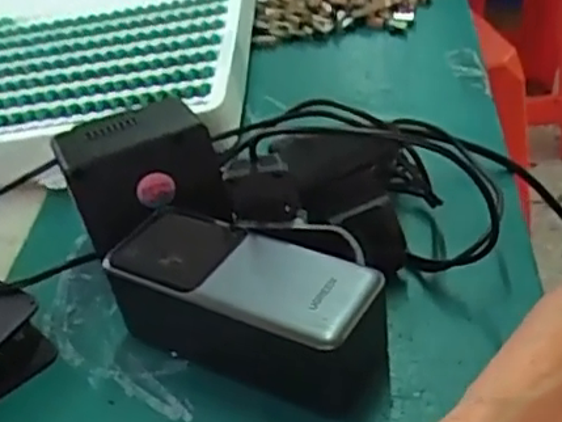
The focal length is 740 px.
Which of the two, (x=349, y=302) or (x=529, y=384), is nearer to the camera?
(x=529, y=384)

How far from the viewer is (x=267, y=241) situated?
0.358m

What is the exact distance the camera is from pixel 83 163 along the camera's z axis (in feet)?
1.241

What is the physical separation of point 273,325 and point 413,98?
0.294 metres

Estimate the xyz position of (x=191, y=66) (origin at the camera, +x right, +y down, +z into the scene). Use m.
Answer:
(-0.061, -0.101, 0.552)

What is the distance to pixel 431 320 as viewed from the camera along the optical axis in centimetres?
37.2

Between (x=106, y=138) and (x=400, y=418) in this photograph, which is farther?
(x=106, y=138)

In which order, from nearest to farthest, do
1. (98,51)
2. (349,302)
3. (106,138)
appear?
(349,302), (106,138), (98,51)

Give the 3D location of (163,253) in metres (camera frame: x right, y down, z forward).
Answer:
(-0.054, 0.021, 0.354)

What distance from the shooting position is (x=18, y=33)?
67.1cm

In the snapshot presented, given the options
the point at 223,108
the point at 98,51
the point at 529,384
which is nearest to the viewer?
the point at 529,384

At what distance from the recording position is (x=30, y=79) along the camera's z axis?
0.588 metres

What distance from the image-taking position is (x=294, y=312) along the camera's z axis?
0.316 m

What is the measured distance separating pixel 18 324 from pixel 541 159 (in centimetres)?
171.5

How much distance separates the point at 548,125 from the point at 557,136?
0.200ft

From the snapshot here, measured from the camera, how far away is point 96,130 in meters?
0.413

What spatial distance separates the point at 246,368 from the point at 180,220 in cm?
8.2

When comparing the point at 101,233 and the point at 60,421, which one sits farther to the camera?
the point at 101,233

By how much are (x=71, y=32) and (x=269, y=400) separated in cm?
42.2

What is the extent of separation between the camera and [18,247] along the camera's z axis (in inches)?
18.30

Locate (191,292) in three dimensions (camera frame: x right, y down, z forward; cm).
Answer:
(-4.0, 3.8, 33.7)

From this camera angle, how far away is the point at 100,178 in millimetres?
384

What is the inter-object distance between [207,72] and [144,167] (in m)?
0.159
